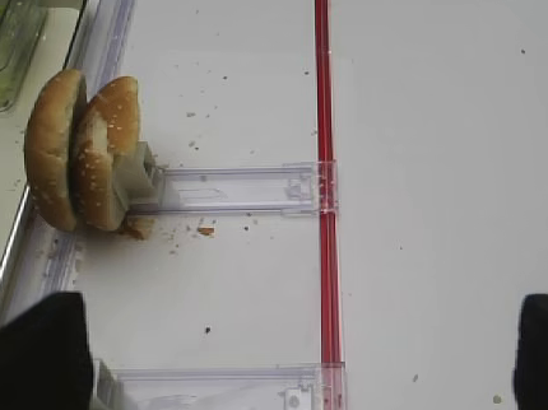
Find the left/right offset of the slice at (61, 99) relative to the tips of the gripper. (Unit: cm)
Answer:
12.2 cm to the left
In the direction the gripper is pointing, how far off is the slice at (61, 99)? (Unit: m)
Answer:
roughly 0.211 m
